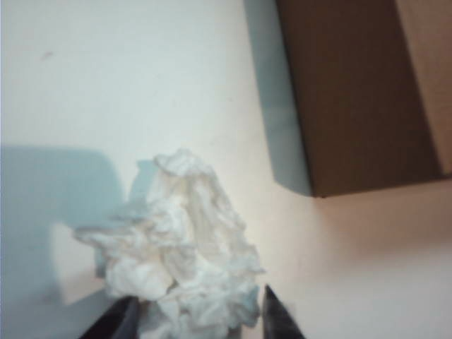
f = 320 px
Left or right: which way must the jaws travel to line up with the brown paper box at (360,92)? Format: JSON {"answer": "right"}
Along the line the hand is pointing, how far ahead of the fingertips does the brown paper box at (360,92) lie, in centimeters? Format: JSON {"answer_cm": 3.4}
